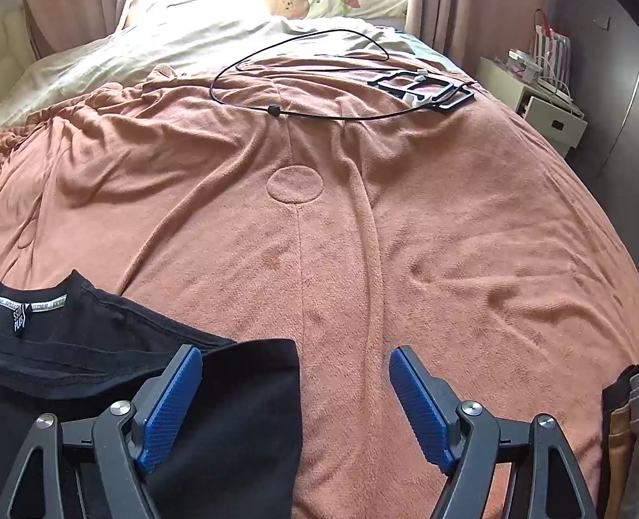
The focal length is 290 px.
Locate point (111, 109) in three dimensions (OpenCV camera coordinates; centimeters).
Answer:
(-37.5, -28.6, 40.4)

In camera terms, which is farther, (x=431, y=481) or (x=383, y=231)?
(x=383, y=231)

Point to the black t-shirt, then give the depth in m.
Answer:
[246, 426], 0.147 m

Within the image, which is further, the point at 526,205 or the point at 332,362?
the point at 526,205

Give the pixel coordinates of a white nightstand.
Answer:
[544, 109]

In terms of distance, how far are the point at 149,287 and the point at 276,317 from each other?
110 mm

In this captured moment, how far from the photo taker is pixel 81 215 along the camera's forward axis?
10.84 inches

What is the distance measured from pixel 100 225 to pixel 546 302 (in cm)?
45.0

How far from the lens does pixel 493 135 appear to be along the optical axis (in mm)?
305

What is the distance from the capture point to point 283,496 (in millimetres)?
124

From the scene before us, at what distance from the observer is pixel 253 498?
0.397 ft

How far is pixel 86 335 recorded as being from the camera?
0.577 feet

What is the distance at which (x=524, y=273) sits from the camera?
0.747 ft

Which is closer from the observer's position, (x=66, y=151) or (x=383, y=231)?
(x=383, y=231)

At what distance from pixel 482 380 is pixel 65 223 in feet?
1.484

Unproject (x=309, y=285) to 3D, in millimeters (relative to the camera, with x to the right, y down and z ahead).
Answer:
(-8, 19, 220)

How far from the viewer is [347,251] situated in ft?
0.787

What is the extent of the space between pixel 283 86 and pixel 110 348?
0.380 meters

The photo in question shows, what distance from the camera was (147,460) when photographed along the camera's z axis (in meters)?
0.055
